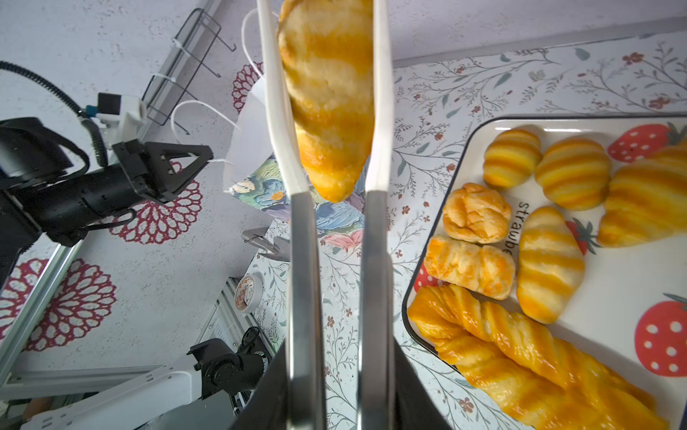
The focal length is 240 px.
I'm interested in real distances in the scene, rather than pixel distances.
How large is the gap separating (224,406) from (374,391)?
0.711 metres

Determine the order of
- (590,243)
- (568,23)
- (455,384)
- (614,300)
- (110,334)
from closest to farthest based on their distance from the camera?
(614,300), (590,243), (455,384), (568,23), (110,334)

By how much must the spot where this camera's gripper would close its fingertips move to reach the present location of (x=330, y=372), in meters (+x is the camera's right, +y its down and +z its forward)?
(-0.019, 0.223, 0.336)

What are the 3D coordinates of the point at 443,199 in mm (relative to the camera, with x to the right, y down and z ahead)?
(171, -16, 400)

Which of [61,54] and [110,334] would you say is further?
[110,334]

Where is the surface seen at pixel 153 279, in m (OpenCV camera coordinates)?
(-0.492, 0.172, 0.627)

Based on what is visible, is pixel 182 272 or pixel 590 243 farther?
pixel 182 272

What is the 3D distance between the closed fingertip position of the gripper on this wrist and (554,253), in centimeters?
30.1

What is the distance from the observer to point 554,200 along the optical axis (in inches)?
12.03

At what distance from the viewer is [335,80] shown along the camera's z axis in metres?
0.091

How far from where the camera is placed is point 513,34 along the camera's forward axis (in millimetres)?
455

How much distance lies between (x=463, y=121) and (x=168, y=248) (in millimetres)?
750

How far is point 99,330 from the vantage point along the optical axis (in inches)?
22.94

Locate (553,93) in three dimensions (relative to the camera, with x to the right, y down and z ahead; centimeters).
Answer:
(32.7, -16.7, 36.9)

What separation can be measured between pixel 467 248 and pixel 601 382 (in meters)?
0.158

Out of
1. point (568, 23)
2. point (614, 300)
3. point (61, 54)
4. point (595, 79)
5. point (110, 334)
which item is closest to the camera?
point (614, 300)

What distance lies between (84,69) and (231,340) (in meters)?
0.633

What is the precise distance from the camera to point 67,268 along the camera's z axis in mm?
495

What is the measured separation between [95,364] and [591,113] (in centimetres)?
110.8

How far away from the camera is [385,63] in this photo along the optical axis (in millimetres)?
85

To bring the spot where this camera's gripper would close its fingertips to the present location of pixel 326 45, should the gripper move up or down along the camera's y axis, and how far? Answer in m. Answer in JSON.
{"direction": "up", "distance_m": 0.108}

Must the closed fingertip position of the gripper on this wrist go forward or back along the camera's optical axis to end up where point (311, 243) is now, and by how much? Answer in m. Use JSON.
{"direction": "back", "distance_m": 0.022}

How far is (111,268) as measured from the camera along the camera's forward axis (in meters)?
0.565

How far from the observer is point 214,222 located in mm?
687

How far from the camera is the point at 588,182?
27.7cm

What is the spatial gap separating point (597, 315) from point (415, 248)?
8.71 inches

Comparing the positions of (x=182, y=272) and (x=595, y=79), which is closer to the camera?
(x=595, y=79)
